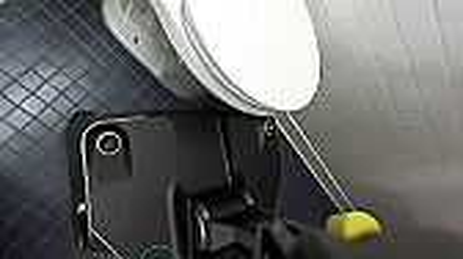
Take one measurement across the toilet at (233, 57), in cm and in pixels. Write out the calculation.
Actual size ≈ 61.4 cm
Edge pixels: (136, 57), (318, 57)
Size in pixels = 318 - 136 = 182 px
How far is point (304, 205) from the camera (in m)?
1.505
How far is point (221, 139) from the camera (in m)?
0.828
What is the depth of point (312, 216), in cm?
155.0
